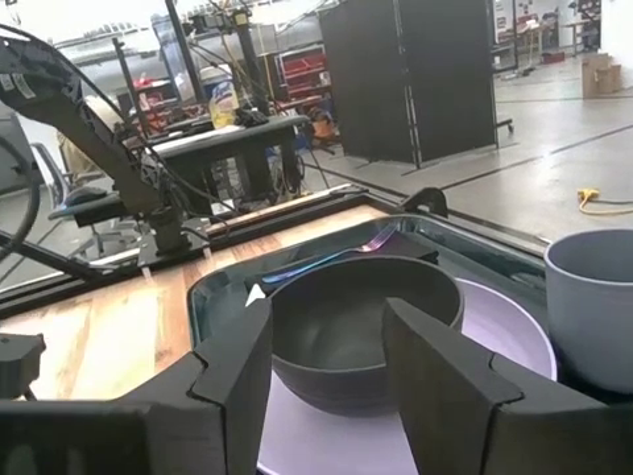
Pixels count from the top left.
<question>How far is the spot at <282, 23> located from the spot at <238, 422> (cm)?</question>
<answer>It comes to 470.9 centimeters.</answer>
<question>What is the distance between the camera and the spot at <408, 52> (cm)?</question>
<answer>About 367.0 centimeters.</answer>
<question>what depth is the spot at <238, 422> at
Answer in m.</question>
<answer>That's 0.066 meters.</answer>
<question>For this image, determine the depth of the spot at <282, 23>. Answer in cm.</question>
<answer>423.5 centimeters, roughly.</answer>
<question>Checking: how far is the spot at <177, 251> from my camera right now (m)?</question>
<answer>0.746 meters.</answer>
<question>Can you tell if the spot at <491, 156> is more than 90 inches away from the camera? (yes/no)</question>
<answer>yes</answer>
